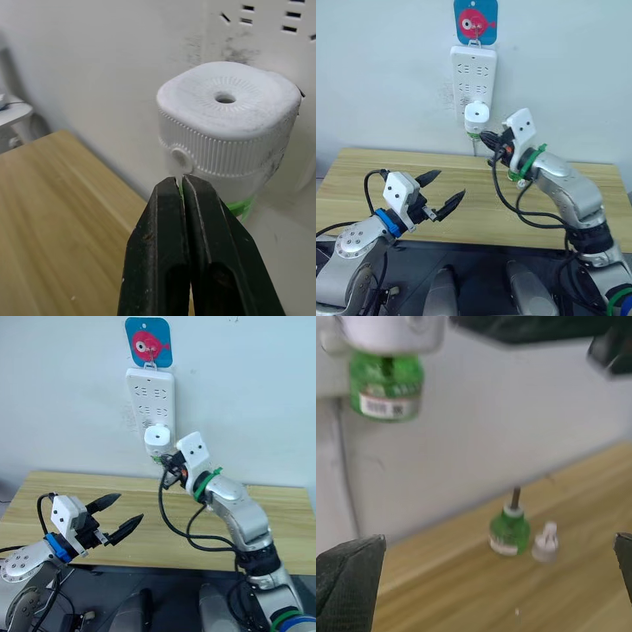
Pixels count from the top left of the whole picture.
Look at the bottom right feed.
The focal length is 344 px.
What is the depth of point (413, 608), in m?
0.320
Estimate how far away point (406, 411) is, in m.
0.205
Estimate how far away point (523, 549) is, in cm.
37.9
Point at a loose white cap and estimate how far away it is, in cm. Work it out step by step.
Pixel: (544, 544)
Edges: (544, 524), (544, 562)
Span in the image = 562 − 524 = 38 px
Actual span ≈ 4.1 cm
Distance = focal length × actual span / span in the image = 344 × 4.1 / 38 = 37.1 cm
